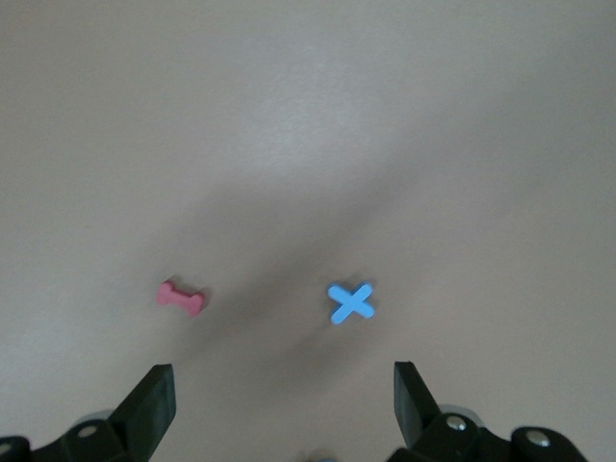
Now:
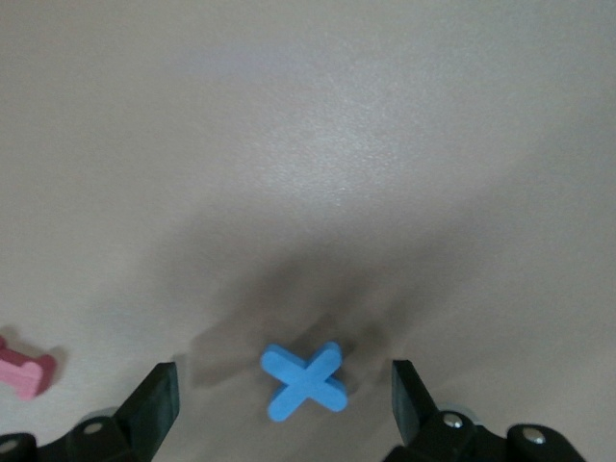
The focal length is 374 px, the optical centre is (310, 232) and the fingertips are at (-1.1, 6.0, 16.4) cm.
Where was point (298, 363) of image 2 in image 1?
[347, 293]
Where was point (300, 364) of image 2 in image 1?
[348, 293]
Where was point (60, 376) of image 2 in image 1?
[207, 304]
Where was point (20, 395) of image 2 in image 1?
[190, 313]
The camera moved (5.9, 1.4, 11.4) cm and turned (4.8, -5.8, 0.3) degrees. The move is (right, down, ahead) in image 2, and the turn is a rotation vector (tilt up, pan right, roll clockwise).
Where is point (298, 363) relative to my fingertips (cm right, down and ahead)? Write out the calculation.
Same point in image 1: (347, 293)
Lens distortion: small
Corrected for the turn = (347, 293) rotated by (-4.8, 5.8, -0.3) degrees = (387, 327)
Shift in x = 387 − 298 = 89 px
Pixels from centre = 387 − 310 = 77 px
Depth = (focal length × move right − pixels from centre × move ahead) ÷ shift = (374 × 5.9 − 77 × 11.4) ÷ 89 = (2206.6 − 877.8) ÷ 89 = 1328.8 ÷ 89 = 14.9 cm
Right of the camera = (x − centre x) × depth ÷ focal length = (298 − 310) × 14.9 ÷ 374 = -0.5 cm
Down from the camera = (y − centre y) × depth ÷ focal length = (363 − 232) × 14.9 ÷ 374 = 5.2 cm
From the fingertips = (right, down, depth) − fingertips = (-0.5, 5.2, 14.9) − (-1.1, 6.0, 16.4) = (0.6, -0.8, -1.5) cm
Between the fingers? yes
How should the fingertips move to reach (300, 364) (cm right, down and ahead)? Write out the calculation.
Same point in image 1: (348, 293)
Lens distortion: small
Corrected for the turn = (348, 293) rotated by (-4.8, 5.8, -0.3) degrees = (388, 327)
Shift in x = 388 − 300 = 88 px
Pixels from centre = 388 − 310 = 78 px
Depth = (focal length × move right − pixels from centre × move ahead) ÷ shift = (374 × 5.9 − 78 × 11.4) ÷ 88 = (2206.6 − 889.2) ÷ 88 = 1317.4 ÷ 88 = 15.0 cm
Right of the camera = (x − centre x) × depth ÷ focal length = (300 − 310) × 15.0 ÷ 374 = -0.4 cm
Down from the camera = (y − centre y) × depth ÷ focal length = (364 − 232) × 15.0 ÷ 374 = 5.3 cm
From the fingertips = (right, down, depth) − fingertips = (-0.4, 5.3, 15.0) − (-1.1, 6.0, 16.4) = (0.7, -0.7, -1.4) cm
Between the fingers? yes
